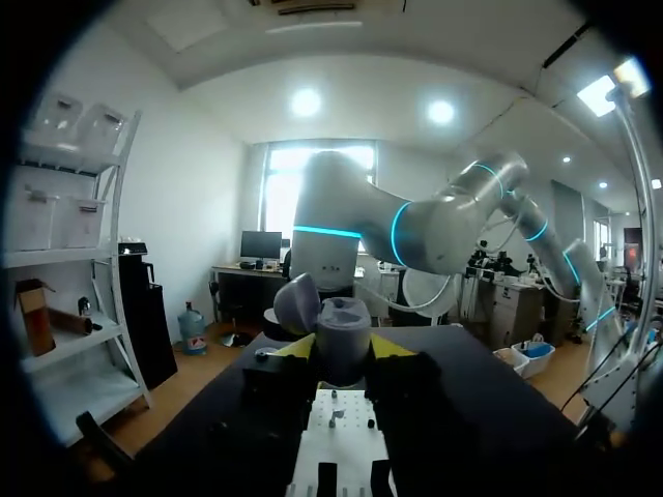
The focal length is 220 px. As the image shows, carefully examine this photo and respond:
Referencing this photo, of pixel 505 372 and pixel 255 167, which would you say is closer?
pixel 505 372

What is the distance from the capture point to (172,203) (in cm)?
156.5

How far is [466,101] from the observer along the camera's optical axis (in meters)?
1.525

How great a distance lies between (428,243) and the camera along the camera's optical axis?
0.786ft

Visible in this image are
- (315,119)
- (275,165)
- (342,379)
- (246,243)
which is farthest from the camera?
(275,165)

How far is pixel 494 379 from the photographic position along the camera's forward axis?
327 millimetres

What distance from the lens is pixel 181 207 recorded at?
1713 mm

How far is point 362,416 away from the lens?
279 mm

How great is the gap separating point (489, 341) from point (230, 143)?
3.787m

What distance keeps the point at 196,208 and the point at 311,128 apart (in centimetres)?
173.9

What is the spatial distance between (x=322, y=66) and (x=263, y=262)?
2239mm

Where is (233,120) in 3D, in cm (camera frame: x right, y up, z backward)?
(-133.4, 164.6, -209.2)

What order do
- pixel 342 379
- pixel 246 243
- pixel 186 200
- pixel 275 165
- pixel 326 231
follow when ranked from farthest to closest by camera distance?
pixel 275 165 → pixel 246 243 → pixel 186 200 → pixel 326 231 → pixel 342 379

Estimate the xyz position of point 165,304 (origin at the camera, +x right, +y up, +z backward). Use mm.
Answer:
(-1638, -479, -1497)

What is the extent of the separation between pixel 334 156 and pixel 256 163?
3.200m

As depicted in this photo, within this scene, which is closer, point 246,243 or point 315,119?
point 315,119

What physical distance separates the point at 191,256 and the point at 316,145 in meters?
2.235

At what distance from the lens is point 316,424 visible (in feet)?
0.853

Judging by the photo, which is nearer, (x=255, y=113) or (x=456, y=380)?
(x=456, y=380)

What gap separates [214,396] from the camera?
28.8cm

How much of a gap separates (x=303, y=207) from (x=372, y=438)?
34.6 centimetres

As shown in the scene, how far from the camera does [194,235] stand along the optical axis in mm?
1955

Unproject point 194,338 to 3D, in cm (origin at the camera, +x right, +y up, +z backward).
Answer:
(-128.4, -73.9, -148.2)
